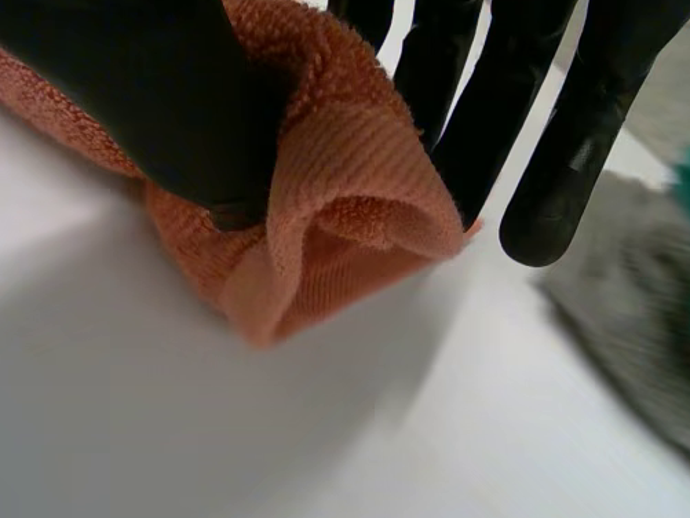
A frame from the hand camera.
Q1. Tell me by how much point (336, 332) is farther from the camera than point (193, 470). Roughly is fine. Don't use digits.
A1. four centimetres

Q2. Is point (248, 347) nearer to the camera than point (558, 470), or the other way round?
A2. point (248, 347)

Q3. Which one's nearer, point (186, 463) or point (332, 346)?
A3. point (186, 463)

Q4. Report the depth value at point (298, 458). Roughly is fine. Don't use digits.
A4. thirteen centimetres

Q5. Distance, point (186, 463) to point (248, 347)? Roughly is fine. Don't use digits.
A5. three centimetres

